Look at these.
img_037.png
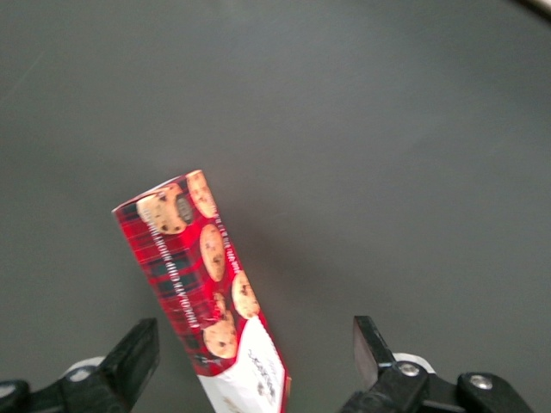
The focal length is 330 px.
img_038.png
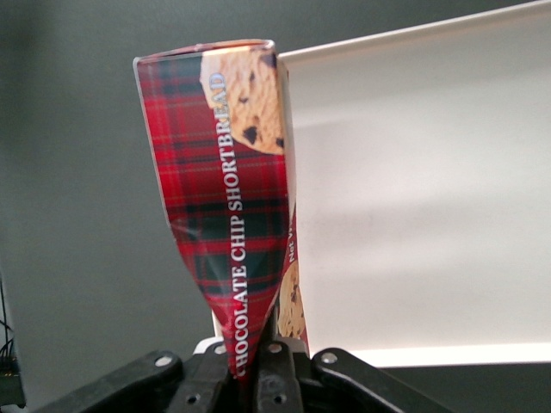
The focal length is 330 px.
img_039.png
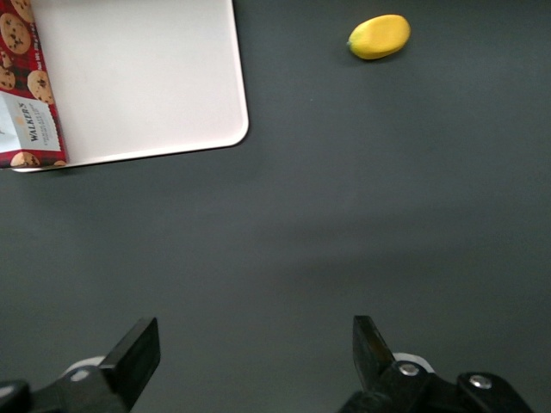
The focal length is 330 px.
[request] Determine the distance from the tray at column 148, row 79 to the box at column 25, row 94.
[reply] In the real scene, the tray at column 148, row 79 and the box at column 25, row 94 are separated by 156 mm, point to point.
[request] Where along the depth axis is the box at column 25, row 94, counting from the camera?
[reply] The camera is separated from the box at column 25, row 94 by 441 mm.
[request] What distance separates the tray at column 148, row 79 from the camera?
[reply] The depth of the tray at column 148, row 79 is 481 mm.
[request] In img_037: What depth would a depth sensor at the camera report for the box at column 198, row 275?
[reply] Seen from the camera, the box at column 198, row 275 lies at a depth of 239 mm.
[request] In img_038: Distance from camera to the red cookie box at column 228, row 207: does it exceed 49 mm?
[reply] Yes.
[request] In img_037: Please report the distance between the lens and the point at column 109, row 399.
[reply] Relative to the camera, the point at column 109, row 399 sits at a depth of 85 mm.
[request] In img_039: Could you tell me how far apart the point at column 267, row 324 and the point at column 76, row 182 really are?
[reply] Between the point at column 267, row 324 and the point at column 76, row 182, the distance is 381 mm.
